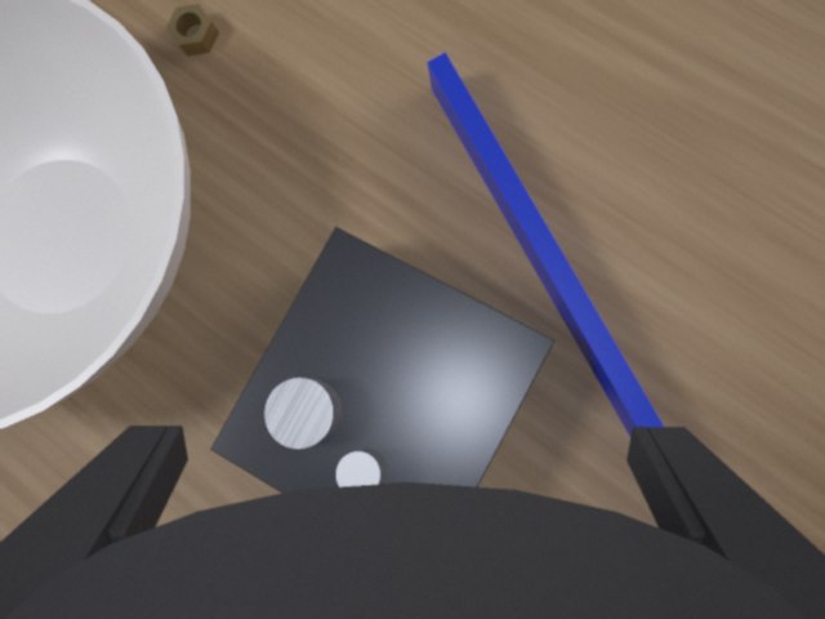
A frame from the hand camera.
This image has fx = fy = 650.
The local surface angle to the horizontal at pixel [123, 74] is 60°.
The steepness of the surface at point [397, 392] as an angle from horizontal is 0°.
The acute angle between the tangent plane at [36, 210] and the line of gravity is 90°.
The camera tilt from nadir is 10°.
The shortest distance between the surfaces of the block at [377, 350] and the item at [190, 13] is 0.12 m.
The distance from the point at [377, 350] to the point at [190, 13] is 0.19 m.
